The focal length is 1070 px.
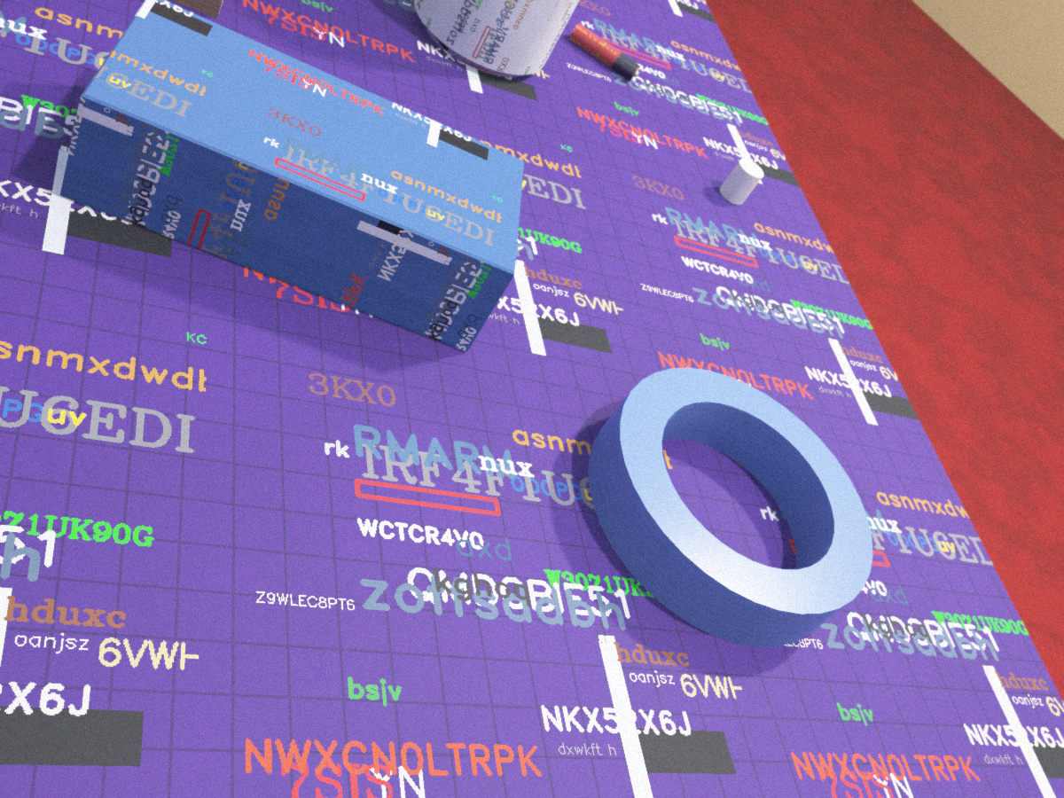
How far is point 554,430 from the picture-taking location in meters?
0.405

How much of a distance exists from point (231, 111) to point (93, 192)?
0.055m

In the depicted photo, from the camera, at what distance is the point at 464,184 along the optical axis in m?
0.403

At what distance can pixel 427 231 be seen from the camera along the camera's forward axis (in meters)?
0.374

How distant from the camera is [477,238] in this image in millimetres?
385

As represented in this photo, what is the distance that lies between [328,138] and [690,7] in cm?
45.4

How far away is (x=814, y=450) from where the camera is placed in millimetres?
431

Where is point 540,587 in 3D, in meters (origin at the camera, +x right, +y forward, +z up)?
(0.003, 0.352, -0.062)

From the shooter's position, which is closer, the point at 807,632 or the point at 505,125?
the point at 807,632

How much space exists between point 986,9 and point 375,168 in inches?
145.24

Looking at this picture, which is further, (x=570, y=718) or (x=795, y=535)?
(x=795, y=535)

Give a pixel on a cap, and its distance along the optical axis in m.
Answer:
(741, 182), 0.582 m

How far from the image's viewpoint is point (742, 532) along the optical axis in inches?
16.38

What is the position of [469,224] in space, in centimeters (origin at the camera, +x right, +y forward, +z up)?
(-2.3, 38.8, 6.3)

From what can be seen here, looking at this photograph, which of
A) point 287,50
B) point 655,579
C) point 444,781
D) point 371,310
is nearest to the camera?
point 444,781

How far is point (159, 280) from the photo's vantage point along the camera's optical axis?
1.190 ft

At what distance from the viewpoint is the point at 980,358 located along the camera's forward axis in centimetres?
214.7

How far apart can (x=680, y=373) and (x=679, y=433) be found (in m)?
0.025
